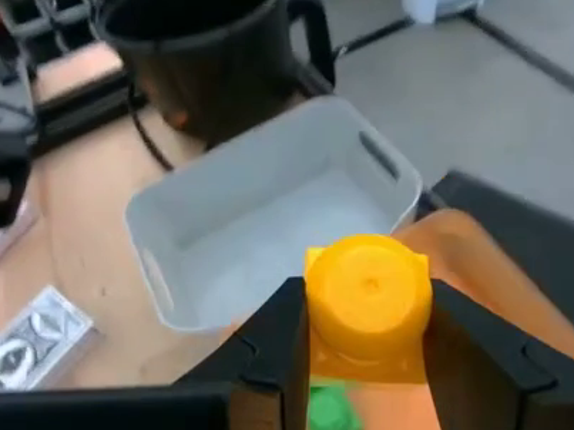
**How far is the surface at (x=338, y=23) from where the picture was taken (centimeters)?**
208.7

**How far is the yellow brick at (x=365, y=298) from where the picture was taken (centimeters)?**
8.9

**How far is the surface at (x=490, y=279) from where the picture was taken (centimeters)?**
30.0

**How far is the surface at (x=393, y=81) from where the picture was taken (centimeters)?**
176.8

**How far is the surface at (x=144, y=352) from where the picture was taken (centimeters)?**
36.8

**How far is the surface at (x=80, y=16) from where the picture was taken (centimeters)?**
189.2

